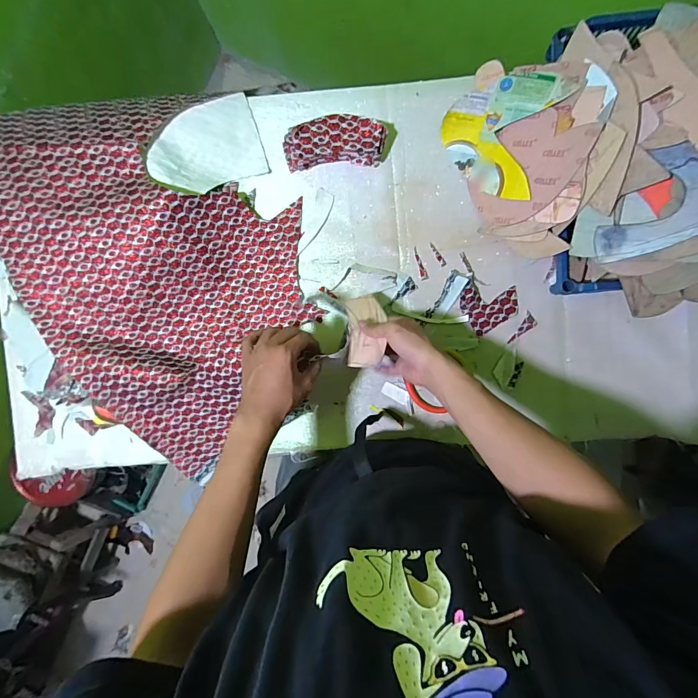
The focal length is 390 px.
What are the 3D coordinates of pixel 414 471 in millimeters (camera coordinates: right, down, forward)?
(77, 145, 456)

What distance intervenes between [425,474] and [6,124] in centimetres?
81.5

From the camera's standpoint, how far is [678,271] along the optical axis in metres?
0.515

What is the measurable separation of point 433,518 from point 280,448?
0.364 m

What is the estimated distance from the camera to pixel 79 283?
585 mm

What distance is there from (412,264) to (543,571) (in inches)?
18.91

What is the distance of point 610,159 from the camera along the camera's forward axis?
1.675 ft

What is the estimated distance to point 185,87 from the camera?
4.096 feet

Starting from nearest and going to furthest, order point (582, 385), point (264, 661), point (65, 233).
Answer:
point (264, 661) < point (65, 233) < point (582, 385)

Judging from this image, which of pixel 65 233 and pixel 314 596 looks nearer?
pixel 314 596

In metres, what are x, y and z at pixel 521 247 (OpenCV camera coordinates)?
(0.271, -0.160, 0.610)

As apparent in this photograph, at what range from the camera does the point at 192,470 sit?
66.3 centimetres

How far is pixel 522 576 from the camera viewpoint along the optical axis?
263mm

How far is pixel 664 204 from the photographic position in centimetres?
50.3

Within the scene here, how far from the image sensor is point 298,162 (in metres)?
0.611

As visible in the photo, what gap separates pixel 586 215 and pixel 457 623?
538 millimetres

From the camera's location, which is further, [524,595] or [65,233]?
[65,233]

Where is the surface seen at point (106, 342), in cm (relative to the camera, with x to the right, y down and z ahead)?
(-38.0, -1.0, 60.6)

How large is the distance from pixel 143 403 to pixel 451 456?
480 millimetres

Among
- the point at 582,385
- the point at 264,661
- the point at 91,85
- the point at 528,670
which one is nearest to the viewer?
the point at 528,670

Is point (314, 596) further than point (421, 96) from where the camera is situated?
No

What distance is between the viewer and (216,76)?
4.358ft

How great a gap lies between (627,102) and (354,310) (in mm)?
445
